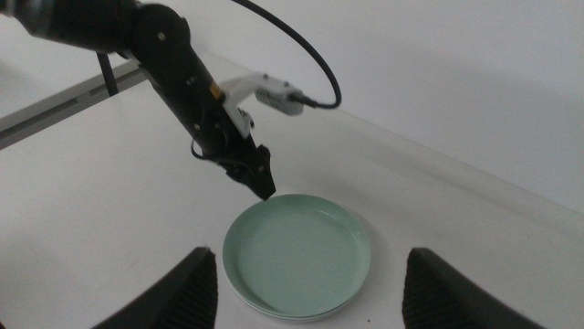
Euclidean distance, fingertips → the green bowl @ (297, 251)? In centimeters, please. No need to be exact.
It's 43cm.
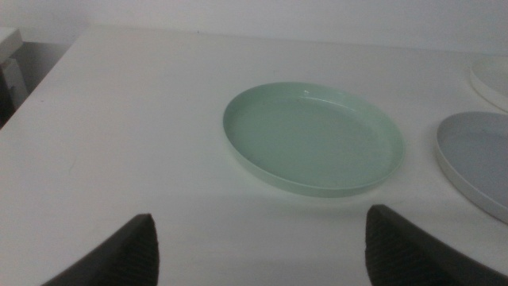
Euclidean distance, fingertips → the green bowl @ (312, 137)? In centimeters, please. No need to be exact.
It's 27cm.
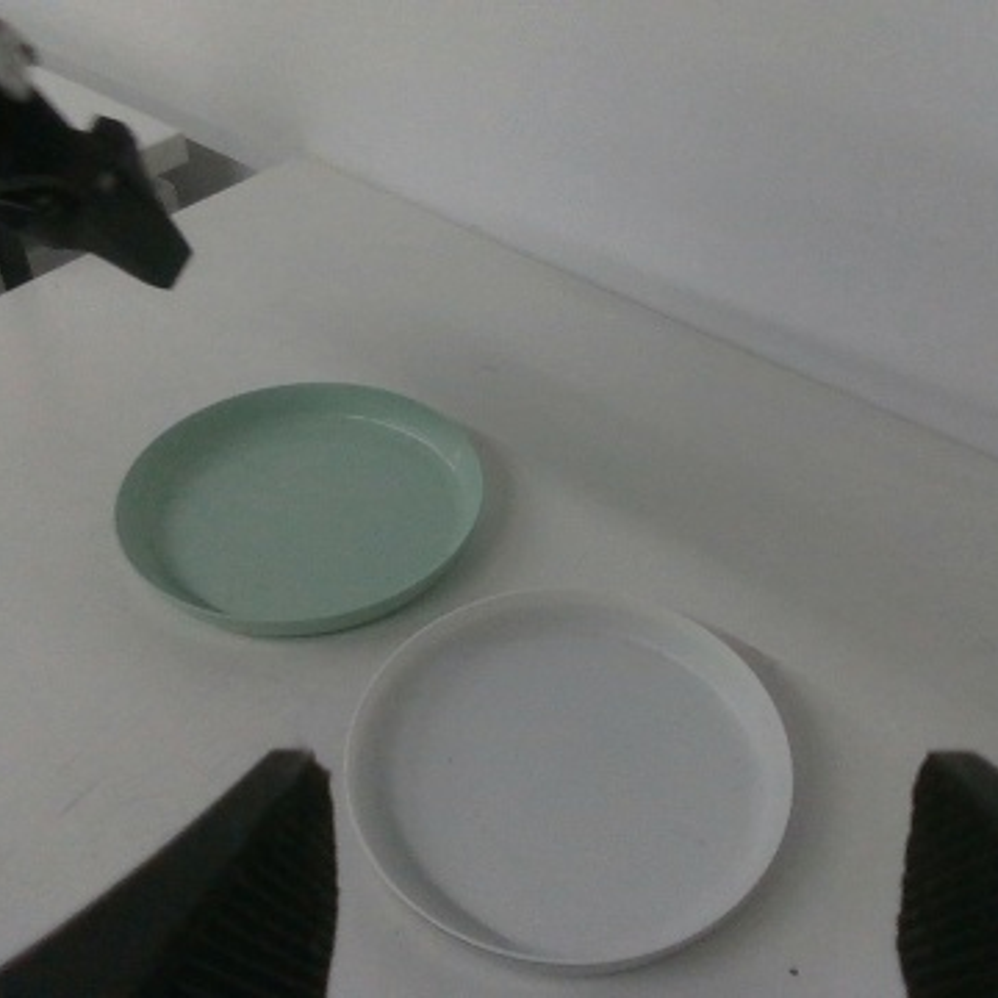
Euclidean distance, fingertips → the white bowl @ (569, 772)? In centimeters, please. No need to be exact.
It's 43cm.
